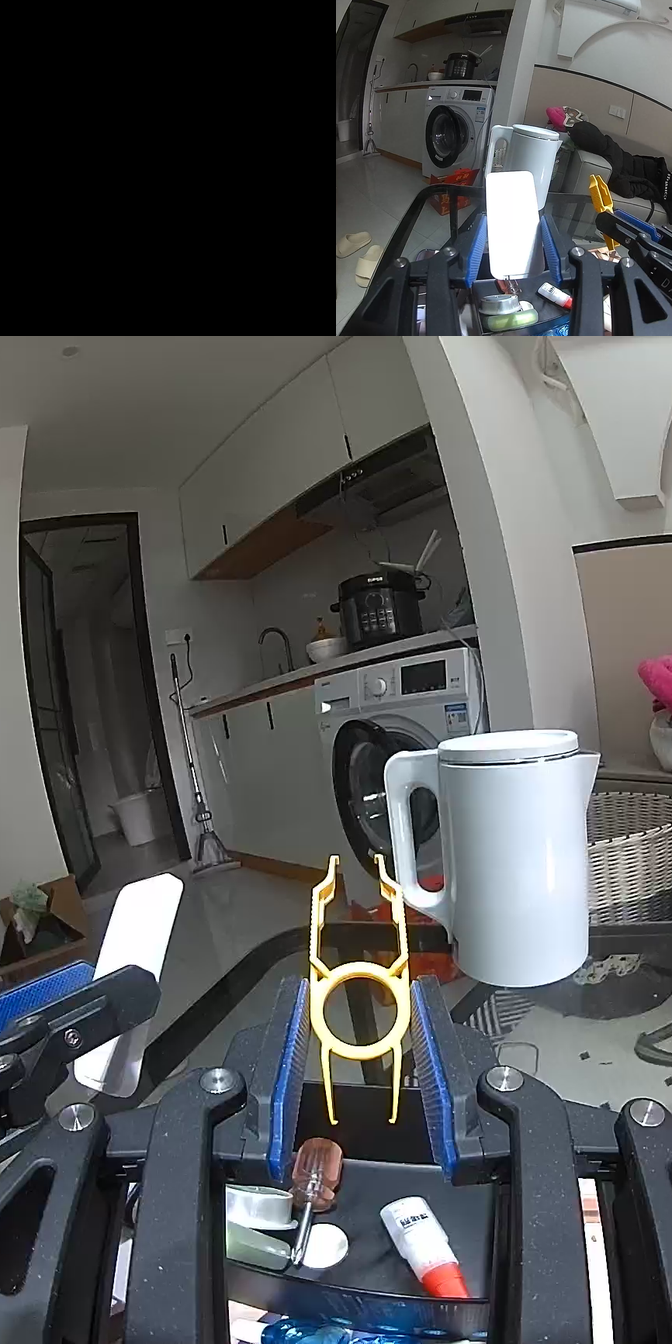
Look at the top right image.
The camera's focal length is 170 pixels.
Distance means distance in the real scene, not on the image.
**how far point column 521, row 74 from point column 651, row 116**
Estimated: 134 centimeters.

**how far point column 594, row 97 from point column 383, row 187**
Estimated: 206 centimeters.

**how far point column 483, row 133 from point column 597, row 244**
Estimated: 104 centimeters.

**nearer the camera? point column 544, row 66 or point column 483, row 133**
point column 483, row 133

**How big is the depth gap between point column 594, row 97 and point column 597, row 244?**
It's 101 centimeters farther away.

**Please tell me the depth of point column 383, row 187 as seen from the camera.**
Looks like 118 centimeters.

